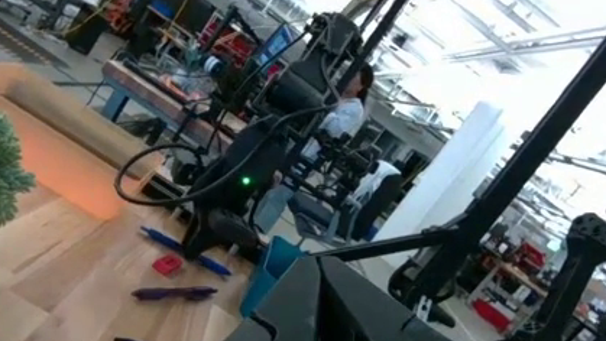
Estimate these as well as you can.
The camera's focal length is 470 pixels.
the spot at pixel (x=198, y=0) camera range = 456.0 cm
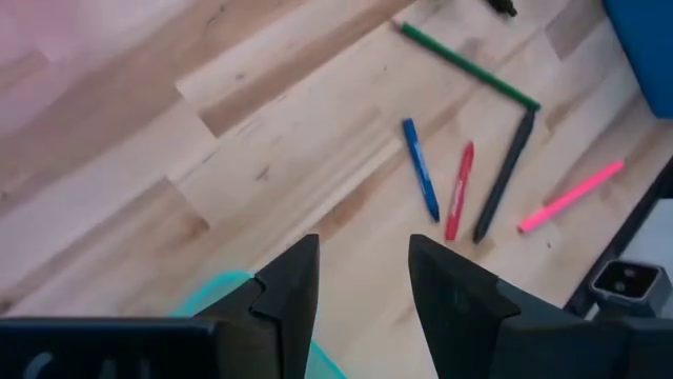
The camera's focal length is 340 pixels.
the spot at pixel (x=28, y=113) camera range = 19.7 cm
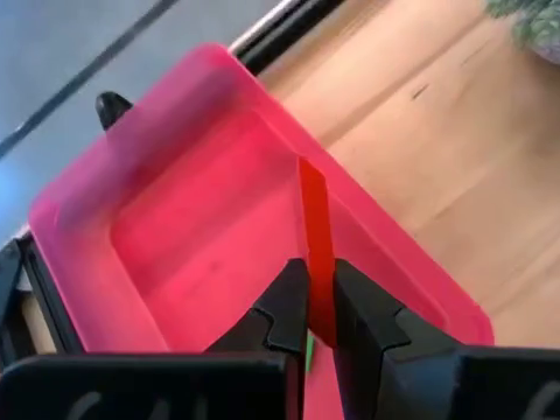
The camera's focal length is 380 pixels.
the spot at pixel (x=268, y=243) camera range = 28.4 cm
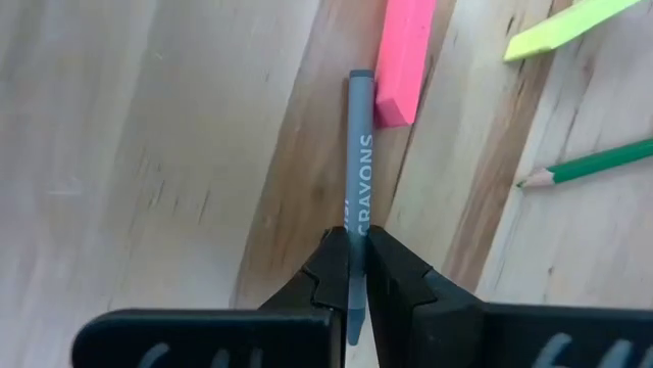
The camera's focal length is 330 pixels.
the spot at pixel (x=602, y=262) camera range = 13.7 cm
